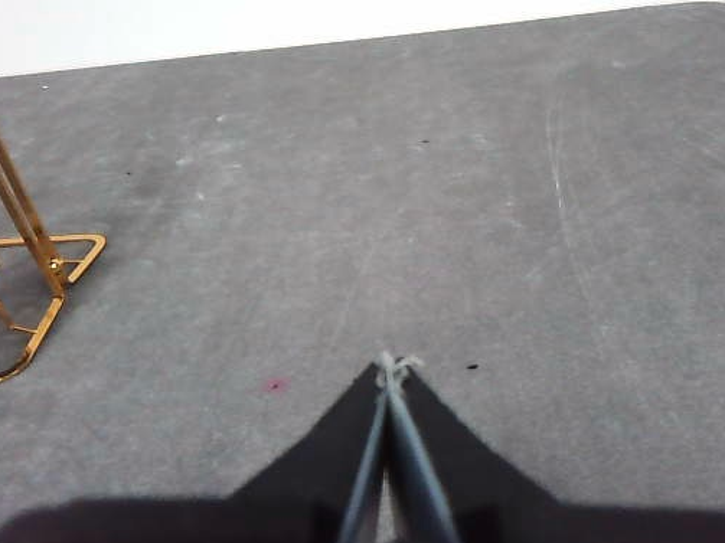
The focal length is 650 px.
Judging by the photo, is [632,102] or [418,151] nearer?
[418,151]

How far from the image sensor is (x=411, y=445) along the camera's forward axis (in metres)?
0.10

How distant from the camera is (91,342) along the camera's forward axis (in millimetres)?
337

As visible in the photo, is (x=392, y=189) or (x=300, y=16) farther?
(x=300, y=16)

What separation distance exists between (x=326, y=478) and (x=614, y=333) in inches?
9.68

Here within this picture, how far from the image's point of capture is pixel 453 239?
0.38 metres

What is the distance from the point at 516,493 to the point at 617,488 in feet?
0.58

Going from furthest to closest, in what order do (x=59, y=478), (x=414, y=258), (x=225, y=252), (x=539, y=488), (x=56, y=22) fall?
(x=56, y=22)
(x=225, y=252)
(x=414, y=258)
(x=59, y=478)
(x=539, y=488)

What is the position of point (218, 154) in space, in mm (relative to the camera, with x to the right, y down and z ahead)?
(-111, -90, 505)

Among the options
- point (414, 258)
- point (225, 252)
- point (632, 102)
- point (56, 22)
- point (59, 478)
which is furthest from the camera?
point (56, 22)

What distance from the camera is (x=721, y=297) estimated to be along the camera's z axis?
0.31m

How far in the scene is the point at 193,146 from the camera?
1.715 ft

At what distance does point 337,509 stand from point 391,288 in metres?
0.27

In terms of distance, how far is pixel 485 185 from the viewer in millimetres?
423

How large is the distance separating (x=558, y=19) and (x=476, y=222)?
1.406 feet

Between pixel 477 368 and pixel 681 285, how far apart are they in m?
0.12

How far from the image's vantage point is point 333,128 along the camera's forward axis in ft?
1.72

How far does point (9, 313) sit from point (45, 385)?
7.3 centimetres

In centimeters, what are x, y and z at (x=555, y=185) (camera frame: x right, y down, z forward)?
(12.5, -5.6, 41.3)

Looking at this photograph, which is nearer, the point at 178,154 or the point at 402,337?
the point at 402,337

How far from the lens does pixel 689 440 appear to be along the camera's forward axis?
247 mm

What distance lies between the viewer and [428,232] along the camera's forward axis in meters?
0.39

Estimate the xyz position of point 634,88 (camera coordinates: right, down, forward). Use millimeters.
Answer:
(225, -152, 525)
